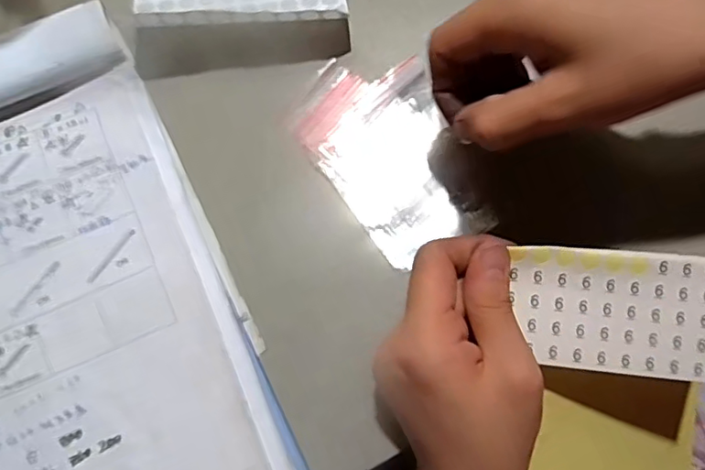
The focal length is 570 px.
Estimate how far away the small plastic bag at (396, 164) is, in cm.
32.5
